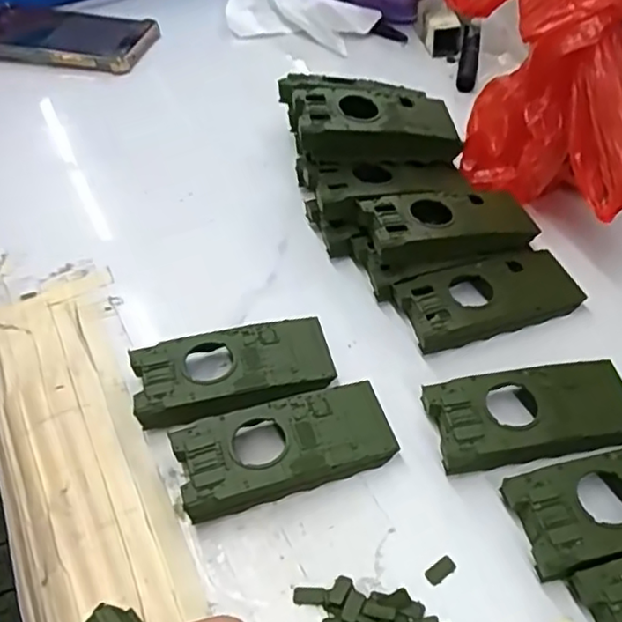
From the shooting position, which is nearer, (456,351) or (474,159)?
(456,351)

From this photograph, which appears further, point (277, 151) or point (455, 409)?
point (277, 151)

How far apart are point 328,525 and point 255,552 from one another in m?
0.04

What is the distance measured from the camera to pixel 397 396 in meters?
0.34

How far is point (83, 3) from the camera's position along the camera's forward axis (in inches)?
27.53

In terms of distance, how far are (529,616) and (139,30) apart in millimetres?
589

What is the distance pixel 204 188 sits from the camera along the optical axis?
48.5cm

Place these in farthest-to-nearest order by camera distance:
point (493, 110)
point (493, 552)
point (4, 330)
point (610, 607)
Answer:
point (493, 110) > point (4, 330) > point (493, 552) > point (610, 607)

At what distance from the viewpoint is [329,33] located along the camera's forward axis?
2.006 ft

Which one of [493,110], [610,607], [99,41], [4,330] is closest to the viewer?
[610,607]

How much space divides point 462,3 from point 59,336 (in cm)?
31.8

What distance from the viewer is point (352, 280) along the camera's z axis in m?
0.41

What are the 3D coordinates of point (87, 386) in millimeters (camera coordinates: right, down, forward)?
(-123, 43, 358)

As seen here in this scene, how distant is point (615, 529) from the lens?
26.2 cm

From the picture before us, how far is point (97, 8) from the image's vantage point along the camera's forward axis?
2.294ft

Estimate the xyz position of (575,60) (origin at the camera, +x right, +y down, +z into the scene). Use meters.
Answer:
(0.146, -0.137, 0.351)

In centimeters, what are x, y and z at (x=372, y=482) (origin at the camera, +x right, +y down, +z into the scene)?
(3.1, 8.5, 30.6)

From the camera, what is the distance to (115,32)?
25.01 inches

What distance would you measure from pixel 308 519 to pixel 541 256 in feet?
0.71

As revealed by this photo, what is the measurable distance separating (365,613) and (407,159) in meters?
0.28

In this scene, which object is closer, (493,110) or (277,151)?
(493,110)

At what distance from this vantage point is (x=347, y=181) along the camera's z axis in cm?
40.7

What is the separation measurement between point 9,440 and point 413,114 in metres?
0.31
